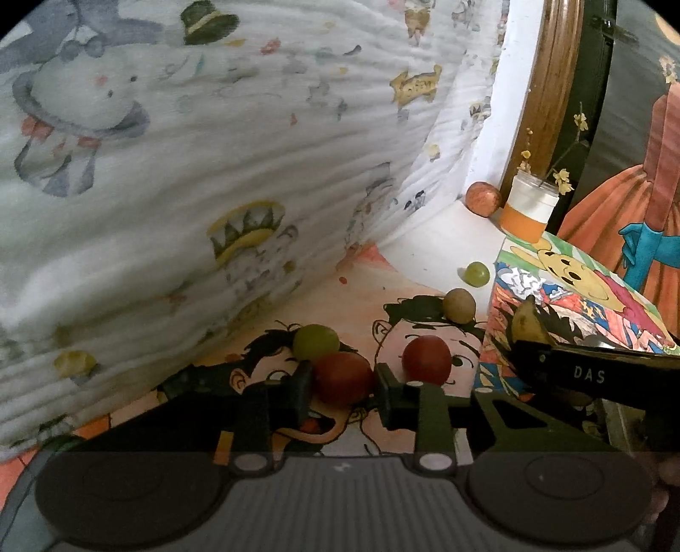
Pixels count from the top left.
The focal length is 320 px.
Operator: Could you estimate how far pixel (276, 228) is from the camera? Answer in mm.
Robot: approx. 126 mm
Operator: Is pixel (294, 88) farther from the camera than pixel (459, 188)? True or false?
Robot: false
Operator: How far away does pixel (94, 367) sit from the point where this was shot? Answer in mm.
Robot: approx. 81 mm
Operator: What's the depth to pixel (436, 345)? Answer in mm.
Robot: approx. 177 mm
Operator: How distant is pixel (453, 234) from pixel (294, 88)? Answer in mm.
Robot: approx. 350 mm
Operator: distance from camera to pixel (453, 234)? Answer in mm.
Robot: approx. 403 mm
